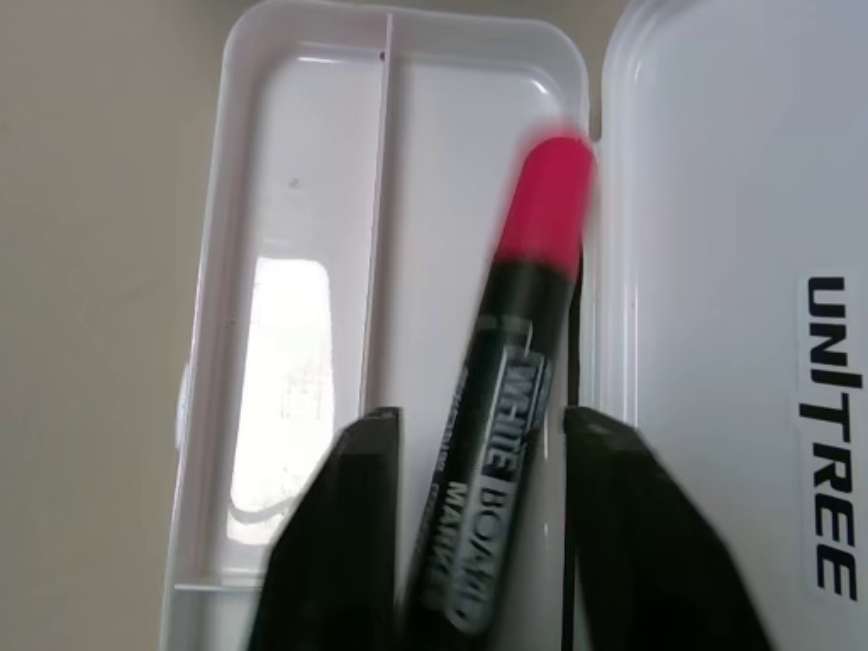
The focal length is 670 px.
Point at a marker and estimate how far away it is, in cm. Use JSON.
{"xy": [504, 380], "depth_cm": 13.2}
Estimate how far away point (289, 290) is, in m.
0.160
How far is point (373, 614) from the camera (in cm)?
7.5
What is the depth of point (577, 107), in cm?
16.3
